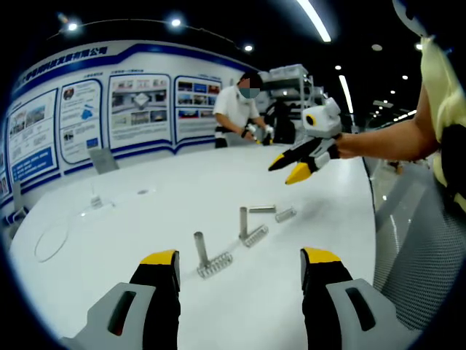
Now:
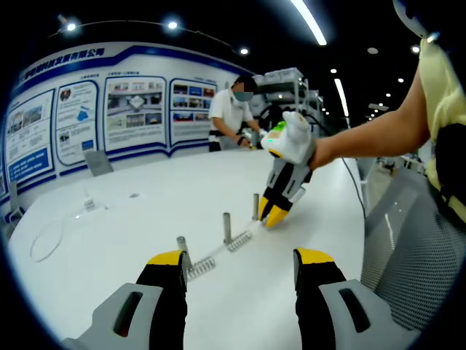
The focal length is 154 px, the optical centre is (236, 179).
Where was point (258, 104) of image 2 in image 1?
[263, 101]
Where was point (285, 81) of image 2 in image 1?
[291, 77]
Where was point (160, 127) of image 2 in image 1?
[165, 125]
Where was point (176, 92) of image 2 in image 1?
[181, 90]
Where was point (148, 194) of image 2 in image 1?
[157, 190]
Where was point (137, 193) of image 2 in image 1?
[146, 190]
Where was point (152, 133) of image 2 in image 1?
[157, 130]
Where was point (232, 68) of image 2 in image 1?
[237, 65]
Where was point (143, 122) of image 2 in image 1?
[147, 120]
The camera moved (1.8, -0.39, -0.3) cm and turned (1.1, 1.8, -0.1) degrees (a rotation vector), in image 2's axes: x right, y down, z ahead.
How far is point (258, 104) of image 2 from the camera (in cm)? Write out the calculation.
In image 1: (263, 101)
Lens distortion: too large to triangulate
Estimated depth ≈ 277.8 cm
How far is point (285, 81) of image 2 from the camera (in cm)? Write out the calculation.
In image 1: (291, 77)
Lens distortion: too large to triangulate
Estimated depth ≈ 189.6 cm
